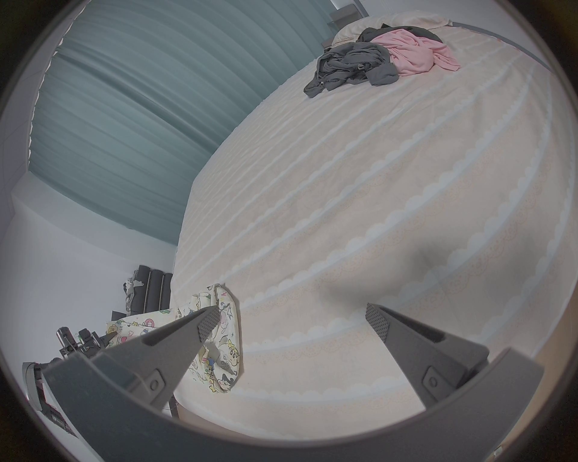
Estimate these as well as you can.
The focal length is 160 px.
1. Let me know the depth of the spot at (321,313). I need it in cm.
17.3 cm
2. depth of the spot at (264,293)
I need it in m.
0.242 m
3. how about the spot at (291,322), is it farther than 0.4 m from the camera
no
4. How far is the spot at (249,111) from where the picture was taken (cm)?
112.9 cm
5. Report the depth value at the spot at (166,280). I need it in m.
1.653 m
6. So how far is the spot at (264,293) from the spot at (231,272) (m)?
0.113 m
